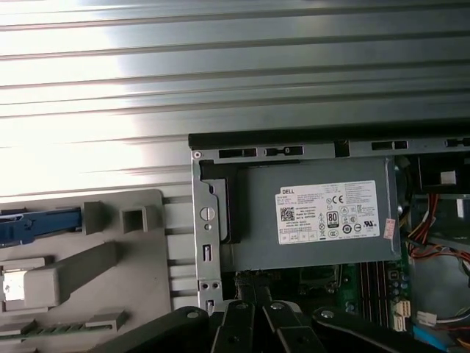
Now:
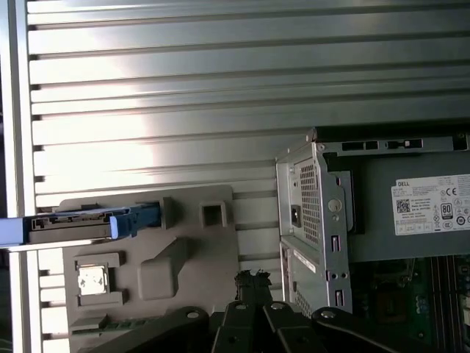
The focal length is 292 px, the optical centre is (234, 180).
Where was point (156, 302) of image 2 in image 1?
[84, 307]
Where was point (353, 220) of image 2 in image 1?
[227, 229]
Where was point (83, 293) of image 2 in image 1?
[8, 298]
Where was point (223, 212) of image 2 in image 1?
[144, 218]
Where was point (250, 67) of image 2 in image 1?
[182, 70]
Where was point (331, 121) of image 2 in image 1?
[263, 125]
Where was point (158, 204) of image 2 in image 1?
[80, 209]
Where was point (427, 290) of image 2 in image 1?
[356, 296]
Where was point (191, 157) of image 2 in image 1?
[121, 161]
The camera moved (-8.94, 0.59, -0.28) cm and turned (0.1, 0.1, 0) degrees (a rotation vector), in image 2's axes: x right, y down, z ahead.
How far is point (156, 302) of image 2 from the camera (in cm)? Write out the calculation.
Match in image 1: (84, 307)
Lens distortion: small
Corrected for the turn = (84, 307) rotated by (-0.1, -0.1, 0) degrees = (83, 308)
Disparity in x = 83 - 156 = -73 px
Pixels from centre = 83 - 234 = -151 px
Depth = (focal length · move right - pixels from centre · move ahead) / disparity = (292 · (-8.94) - (-151) · (-0.28)) / (-73) = (-2610.48 - 42.28) / (-73) = -2652.76 / (-73) = 36.3 cm
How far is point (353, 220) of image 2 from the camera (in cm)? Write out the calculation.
Match in image 1: (227, 229)
Lens distortion: small
Corrected for the turn = (227, 229) rotated by (-0.1, -0.1, 0) degrees = (226, 230)
Disparity in x = 226 - 353 = -127 px
Pixels from centre = 226 - 234 = -8 px
Depth = (focal length · move right - pixels from centre · move ahead) / disparity = (292 · (-8.94) - (-8) · (-0.28)) / (-127) = (-2610.48 - 2.24) / (-127) = -2612.72 / (-127) = 20.6 cm
